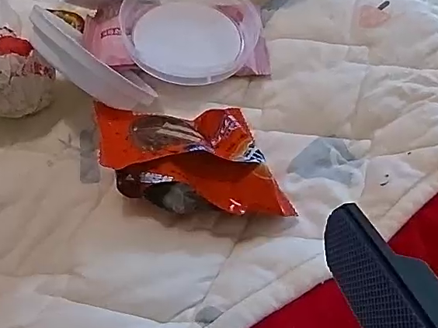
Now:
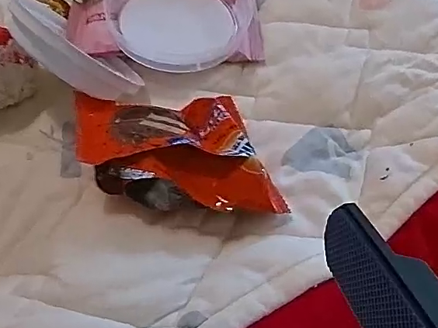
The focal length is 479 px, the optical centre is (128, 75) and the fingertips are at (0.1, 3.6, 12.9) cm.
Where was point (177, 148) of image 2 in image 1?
[193, 154]
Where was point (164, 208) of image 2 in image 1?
[180, 211]
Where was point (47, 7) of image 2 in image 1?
[63, 21]
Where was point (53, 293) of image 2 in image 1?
[77, 290]
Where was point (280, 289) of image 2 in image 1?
[290, 286]
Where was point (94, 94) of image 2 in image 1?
[112, 104]
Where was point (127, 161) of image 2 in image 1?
[147, 166]
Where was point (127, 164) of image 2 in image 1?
[147, 169]
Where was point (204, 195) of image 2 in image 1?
[219, 198]
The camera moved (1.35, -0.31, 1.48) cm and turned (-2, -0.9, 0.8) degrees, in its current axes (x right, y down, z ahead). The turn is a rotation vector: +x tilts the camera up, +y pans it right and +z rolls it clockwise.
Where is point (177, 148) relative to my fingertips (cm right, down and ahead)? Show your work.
Same point in image 1: (193, 154)
Lens distortion: small
Corrected for the turn = (193, 154) rotated by (2, 0.9, -0.8) degrees = (201, 136)
Shift in x = 201 − 177 = 24 px
Pixels from centre = 201 − 128 = 73 px
Depth = (focal length × move right − pixels from centre × move ahead) / shift = (479 × 1.35 − 73 × 1.48) / 24 = (646.65 − 108.04) / 24 = 538.61 / 24 = 22.4 cm
Right of the camera = (x − centre x) × depth / focal length = (177 − 128) × 22.4 / 479 = 2.3 cm
Down from the camera = (y − centre y) × depth / focal length = (148 − 75) × 22.4 / 479 = 3.4 cm
From the fingertips = (right, down, depth) − fingertips = (2.3, 3.4, 22.4) − (0.1, 3.6, 12.9) = (2.2, -0.2, 9.5) cm
Is that point where the fingertips would close? no
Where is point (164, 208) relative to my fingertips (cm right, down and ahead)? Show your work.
Same point in image 1: (180, 211)
Lens distortion: small
Corrected for the turn = (180, 211) rotated by (2, 0.9, -0.8) degrees = (189, 193)
Shift in x = 189 − 164 = 25 px
Pixels from centre = 189 − 128 = 61 px
Depth = (focal length × move right − pixels from centre × move ahead) / shift = (479 × 1.35 − 61 × 1.48) / 25 = (646.65 − 90.28) / 25 = 556.37 / 25 = 22.3 cm
Right of the camera ≈ 1.7 cm
Down from the camera ≈ 6.4 cm
From the fingertips = (right, down, depth) − fingertips = (1.7, 6.4, 22.3) − (0.1, 3.6, 12.9) = (1.6, 2.8, 9.4) cm
Is that point where the fingertips would close? no
